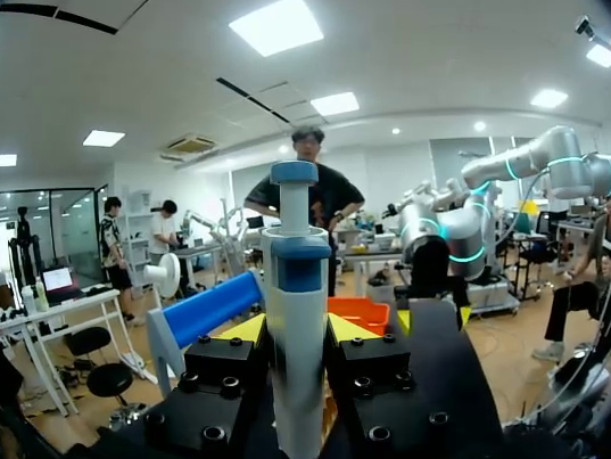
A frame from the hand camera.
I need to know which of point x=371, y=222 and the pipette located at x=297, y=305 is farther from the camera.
It would be point x=371, y=222.
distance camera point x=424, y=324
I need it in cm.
Maybe 68.1cm.
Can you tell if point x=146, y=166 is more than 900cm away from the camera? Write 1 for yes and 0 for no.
0
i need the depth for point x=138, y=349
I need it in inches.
It's 70.2in away.
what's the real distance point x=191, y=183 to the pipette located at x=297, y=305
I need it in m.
I get 6.107m.
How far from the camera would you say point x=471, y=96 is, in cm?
Estimated at 257.9cm.
